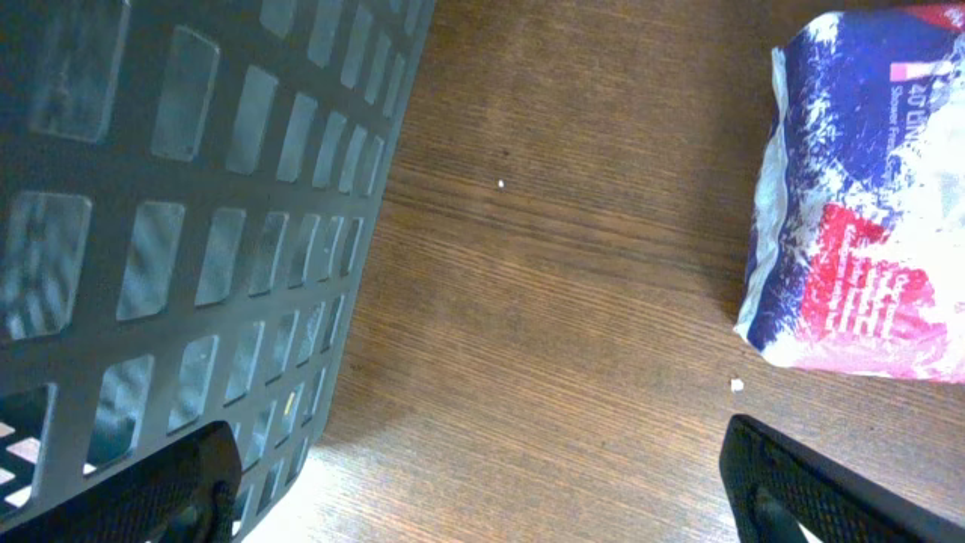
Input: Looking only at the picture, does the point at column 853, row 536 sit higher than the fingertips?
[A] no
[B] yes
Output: A
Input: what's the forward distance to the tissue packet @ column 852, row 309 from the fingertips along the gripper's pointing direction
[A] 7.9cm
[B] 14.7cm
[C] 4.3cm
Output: A
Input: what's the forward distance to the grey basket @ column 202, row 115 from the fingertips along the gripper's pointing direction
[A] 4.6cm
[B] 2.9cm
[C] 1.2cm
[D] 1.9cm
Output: A
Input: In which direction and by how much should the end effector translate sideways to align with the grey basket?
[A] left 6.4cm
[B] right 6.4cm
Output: A
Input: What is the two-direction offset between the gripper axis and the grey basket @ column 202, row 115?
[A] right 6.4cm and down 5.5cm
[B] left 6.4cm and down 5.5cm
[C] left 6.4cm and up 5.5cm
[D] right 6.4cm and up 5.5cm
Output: C
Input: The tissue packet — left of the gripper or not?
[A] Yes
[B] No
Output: B
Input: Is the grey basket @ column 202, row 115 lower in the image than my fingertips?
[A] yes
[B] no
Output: B
